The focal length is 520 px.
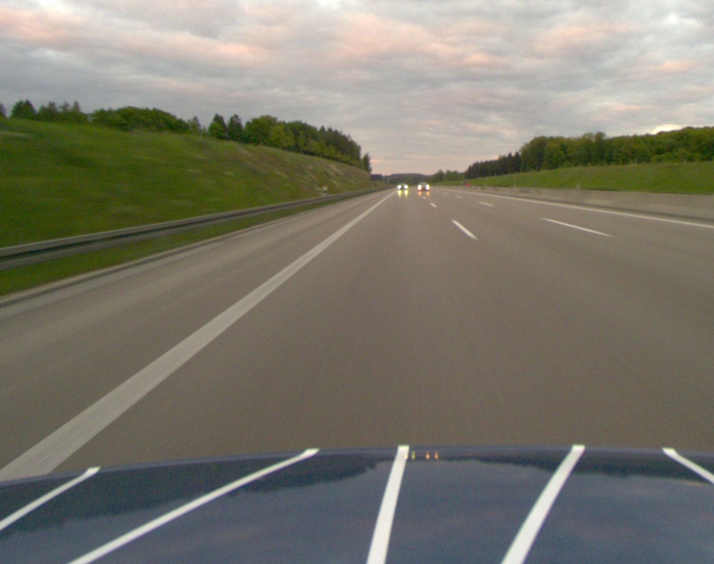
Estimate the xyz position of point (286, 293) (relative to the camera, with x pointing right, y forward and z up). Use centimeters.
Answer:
(-105, 824, -14)

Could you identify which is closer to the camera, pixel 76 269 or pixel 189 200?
pixel 76 269

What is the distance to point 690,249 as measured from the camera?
1102 centimetres

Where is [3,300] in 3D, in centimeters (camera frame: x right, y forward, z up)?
(-523, 843, -20)

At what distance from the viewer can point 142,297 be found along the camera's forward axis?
852 centimetres

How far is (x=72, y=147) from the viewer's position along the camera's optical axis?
2030cm

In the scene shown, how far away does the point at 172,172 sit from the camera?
2518cm

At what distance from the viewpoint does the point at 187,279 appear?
32.5 feet

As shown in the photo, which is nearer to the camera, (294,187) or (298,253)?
(298,253)

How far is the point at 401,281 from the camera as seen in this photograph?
28.8 feet

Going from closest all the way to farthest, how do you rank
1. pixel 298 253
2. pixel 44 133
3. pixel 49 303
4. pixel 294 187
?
pixel 49 303, pixel 298 253, pixel 44 133, pixel 294 187

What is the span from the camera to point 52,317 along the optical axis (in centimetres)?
751

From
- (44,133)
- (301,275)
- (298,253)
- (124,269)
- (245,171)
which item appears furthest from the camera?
(245,171)

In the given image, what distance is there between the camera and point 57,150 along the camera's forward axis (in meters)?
18.6

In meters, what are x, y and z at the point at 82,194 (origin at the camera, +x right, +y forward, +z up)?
(-8.62, 17.05, 2.86)

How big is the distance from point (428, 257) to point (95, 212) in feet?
36.4

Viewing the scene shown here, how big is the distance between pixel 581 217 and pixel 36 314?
18.6 metres

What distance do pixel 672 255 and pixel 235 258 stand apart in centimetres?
947

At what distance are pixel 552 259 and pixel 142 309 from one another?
7416 mm

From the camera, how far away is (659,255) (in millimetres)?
10243

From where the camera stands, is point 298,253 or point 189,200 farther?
point 189,200

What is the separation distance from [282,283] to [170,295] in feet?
5.72

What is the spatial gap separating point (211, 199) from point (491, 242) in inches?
643
